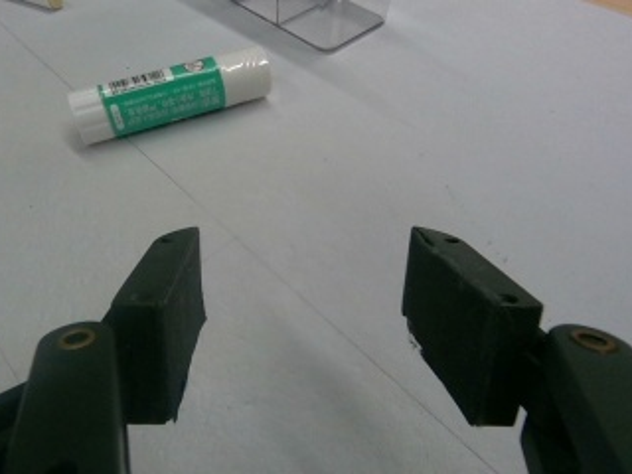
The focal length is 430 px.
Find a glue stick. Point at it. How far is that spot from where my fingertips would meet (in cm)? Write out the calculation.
Where the fingertips would meet: pixel (299, 269), depth ≈ 11.2 cm
Glue stick: pixel (168, 93), depth ≈ 20.1 cm
Ahead = object depth − fingertip depth = 20.1 − 11.2 = 8.9 cm
Right of the fingertips ≈ -5.4 cm
Down from the fingertips ≈ -7.6 cm
Distance = √(ahead² + right² + down²) = √(8.9² + (-5.4)² + (-7.6)²) = 12.9 cm
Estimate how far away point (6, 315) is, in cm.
16.0
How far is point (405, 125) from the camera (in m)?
0.217
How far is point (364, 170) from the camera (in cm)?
20.0
